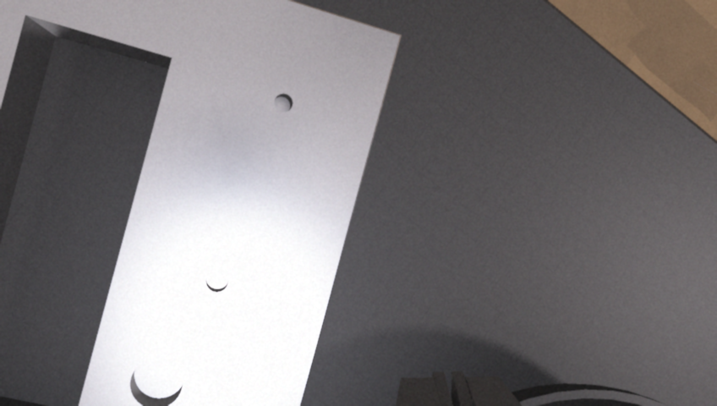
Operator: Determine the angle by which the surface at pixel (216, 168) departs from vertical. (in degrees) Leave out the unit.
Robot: 90
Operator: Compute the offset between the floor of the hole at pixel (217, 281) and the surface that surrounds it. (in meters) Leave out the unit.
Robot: 0.007
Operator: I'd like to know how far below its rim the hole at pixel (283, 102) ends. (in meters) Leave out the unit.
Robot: 0.011
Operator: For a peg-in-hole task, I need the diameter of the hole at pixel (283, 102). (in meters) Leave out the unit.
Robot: 0.006
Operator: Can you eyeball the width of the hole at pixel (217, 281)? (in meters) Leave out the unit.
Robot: 0.007
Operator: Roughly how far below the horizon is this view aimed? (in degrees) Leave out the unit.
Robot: 80
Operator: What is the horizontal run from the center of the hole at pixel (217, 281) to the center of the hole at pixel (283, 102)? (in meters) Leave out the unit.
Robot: 0.058
